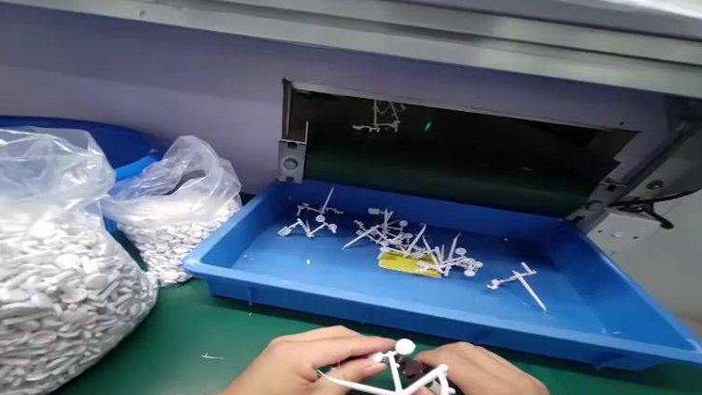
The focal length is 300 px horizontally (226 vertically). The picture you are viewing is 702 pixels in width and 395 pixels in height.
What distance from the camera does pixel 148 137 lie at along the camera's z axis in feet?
1.834

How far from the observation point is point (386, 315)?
0.304 m

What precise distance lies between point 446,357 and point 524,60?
32.1 centimetres

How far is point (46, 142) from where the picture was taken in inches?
8.44

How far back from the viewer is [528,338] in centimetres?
31.0

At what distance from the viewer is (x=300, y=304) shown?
32.8cm

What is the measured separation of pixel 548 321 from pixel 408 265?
209 mm

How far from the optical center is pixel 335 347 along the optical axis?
18.9 cm

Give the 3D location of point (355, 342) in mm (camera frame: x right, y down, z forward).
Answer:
(4, 143, 199)

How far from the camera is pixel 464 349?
0.218 metres

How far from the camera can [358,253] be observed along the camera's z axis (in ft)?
1.575

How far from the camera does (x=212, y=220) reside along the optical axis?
39.4cm

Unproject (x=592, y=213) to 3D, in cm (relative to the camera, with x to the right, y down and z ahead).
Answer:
(37.8, 3.5, 49.7)

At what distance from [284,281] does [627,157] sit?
0.604m

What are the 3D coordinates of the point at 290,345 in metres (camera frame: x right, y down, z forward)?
(-0.043, 0.139, 0.187)
